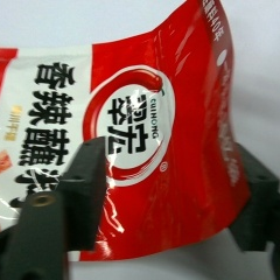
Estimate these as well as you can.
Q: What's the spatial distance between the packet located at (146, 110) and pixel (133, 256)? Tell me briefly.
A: About 85 mm apart.
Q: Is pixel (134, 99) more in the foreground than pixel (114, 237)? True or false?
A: false
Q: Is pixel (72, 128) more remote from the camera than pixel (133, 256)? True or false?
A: true
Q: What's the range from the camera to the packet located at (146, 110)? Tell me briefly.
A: 160 mm or so.
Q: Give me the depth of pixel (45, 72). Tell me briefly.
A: That's 178 mm.
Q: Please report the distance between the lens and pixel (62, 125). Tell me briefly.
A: 158 mm.
